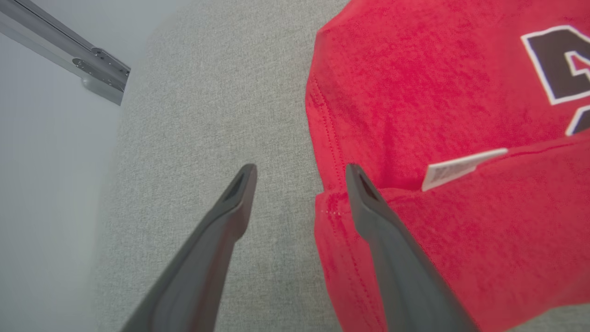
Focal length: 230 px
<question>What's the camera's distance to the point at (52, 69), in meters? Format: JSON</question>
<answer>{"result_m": 0.489}</answer>
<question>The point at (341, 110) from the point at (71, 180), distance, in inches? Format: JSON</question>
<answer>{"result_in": 24.2}</answer>
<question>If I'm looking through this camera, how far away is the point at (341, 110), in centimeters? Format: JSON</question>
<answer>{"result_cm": 15.1}</answer>
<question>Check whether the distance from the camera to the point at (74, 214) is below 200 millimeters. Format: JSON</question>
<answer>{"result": false}</answer>
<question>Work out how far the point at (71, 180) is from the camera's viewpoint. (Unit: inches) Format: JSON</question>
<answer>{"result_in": 18.6}</answer>
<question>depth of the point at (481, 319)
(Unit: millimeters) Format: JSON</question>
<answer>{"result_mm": 97}</answer>
